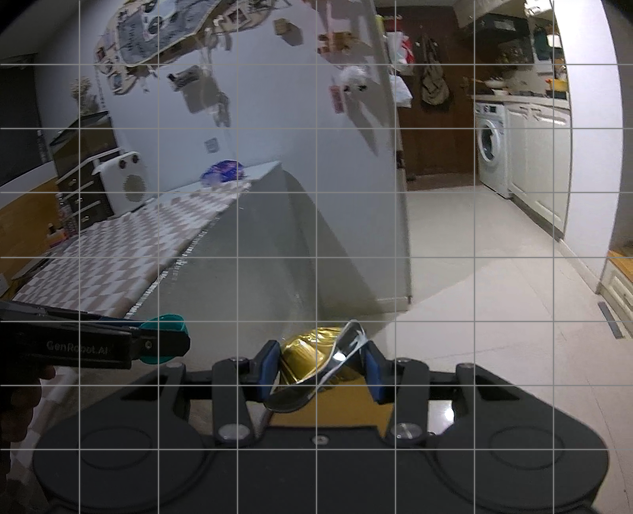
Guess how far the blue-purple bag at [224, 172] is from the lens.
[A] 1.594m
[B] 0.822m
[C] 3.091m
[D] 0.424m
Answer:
[B]
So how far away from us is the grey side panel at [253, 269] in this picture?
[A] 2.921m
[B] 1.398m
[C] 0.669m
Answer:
[C]
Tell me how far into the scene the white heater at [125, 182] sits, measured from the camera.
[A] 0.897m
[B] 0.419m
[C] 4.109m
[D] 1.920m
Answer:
[A]
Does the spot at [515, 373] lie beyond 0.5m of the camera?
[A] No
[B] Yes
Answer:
[B]
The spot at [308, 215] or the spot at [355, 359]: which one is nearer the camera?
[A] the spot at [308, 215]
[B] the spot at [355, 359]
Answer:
[B]
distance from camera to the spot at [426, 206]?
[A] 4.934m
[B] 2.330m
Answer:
[B]
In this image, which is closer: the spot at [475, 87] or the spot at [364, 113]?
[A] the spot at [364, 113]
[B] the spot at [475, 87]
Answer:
[A]
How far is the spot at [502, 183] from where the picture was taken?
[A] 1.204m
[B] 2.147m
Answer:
[B]
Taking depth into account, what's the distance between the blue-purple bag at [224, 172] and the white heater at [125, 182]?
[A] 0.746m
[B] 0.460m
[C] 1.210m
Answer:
[B]
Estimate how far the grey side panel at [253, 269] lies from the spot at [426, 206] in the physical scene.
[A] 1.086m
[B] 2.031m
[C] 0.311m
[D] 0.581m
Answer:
[B]
